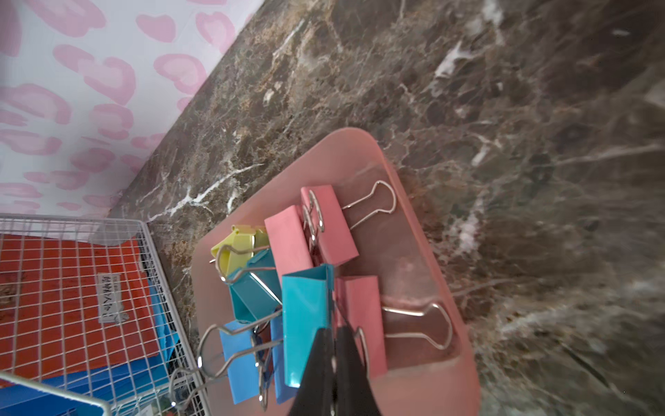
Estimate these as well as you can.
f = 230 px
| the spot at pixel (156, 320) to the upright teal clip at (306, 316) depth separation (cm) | 20.6 |
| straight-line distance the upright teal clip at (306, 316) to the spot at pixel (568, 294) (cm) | 11.5 |
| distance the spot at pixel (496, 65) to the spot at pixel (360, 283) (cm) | 13.1 |
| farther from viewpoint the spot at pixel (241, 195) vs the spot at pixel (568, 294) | spot at pixel (241, 195) |
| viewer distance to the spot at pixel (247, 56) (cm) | 25.2 |
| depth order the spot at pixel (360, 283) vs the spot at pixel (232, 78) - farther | spot at pixel (232, 78) |
